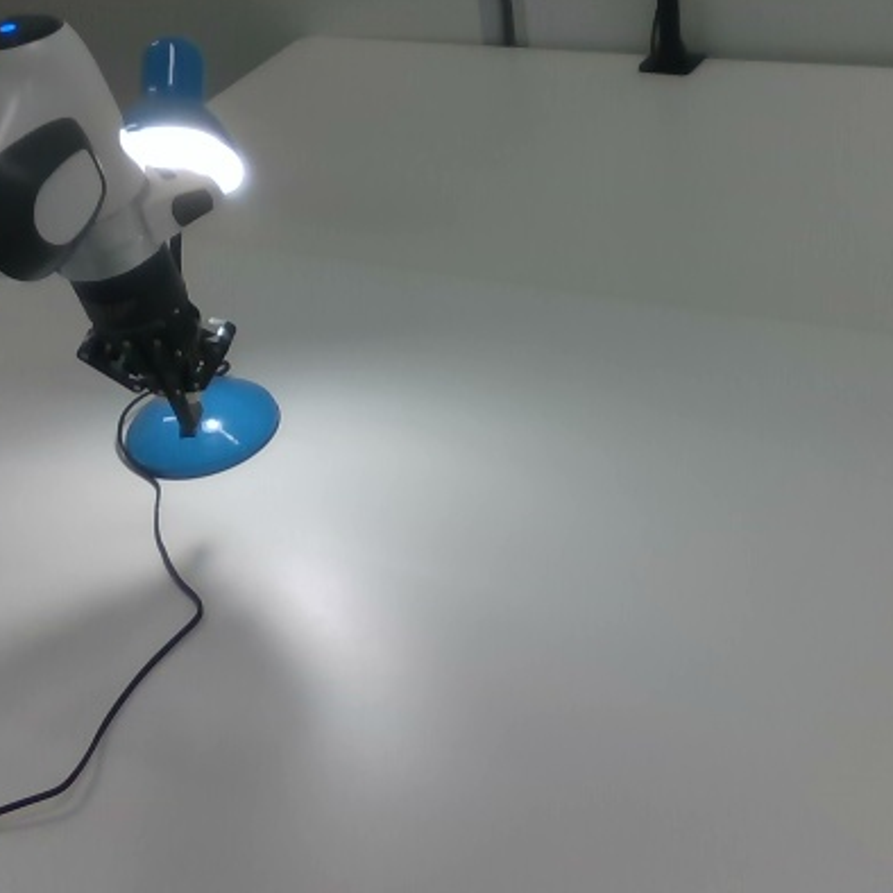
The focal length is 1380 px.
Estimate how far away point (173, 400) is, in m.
1.095
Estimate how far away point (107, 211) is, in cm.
94.8
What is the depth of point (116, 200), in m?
0.945
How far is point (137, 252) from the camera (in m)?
0.972
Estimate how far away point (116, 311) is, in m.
1.000
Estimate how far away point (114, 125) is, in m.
0.931
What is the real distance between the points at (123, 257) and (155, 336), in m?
0.093
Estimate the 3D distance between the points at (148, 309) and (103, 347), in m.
0.091
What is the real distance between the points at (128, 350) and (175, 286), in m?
0.069
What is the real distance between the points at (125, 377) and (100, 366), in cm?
2.1
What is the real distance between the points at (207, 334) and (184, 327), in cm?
1.9
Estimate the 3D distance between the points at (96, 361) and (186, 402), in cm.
7.7
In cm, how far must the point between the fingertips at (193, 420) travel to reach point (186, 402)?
2.9
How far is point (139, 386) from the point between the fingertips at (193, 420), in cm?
5.8
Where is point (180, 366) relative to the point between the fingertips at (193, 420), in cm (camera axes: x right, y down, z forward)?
0.0, -4.5, -5.4
